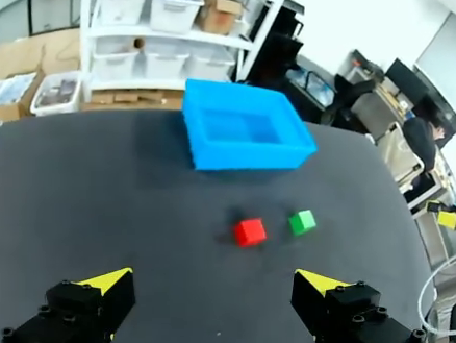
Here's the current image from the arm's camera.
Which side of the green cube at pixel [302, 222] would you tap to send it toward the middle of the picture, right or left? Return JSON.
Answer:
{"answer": "right"}
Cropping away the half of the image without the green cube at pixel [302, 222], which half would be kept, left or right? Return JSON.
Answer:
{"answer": "right"}
